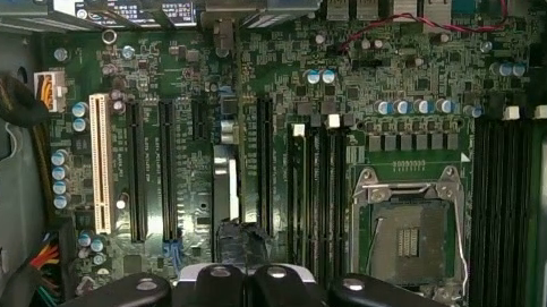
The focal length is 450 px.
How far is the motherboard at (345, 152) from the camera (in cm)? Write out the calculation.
Real size ≈ 30.6 cm
Opposite edges: (52, 152), (527, 152)
Size in the image = 527 − 52 = 475 px
Distance from the camera = focal length × real size / size in the image = 450 × 30.6 / 475 = 29.0 cm
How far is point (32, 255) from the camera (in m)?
0.243
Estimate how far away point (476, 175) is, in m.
0.292
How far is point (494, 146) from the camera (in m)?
0.289
